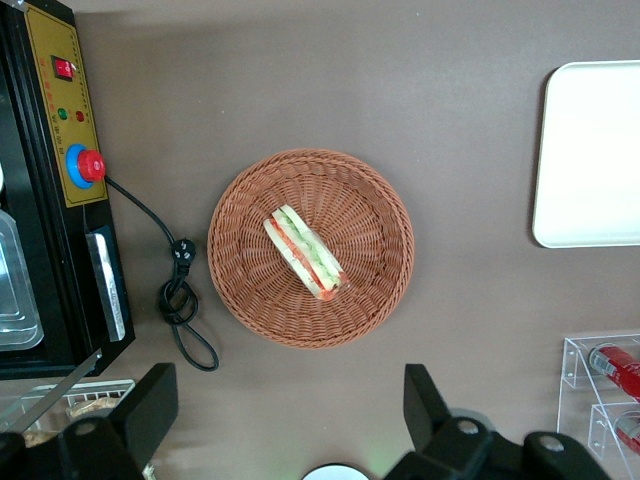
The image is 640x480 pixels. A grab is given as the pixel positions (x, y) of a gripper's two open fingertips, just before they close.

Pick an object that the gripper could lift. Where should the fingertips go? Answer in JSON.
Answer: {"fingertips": [[152, 282], [202, 269]]}

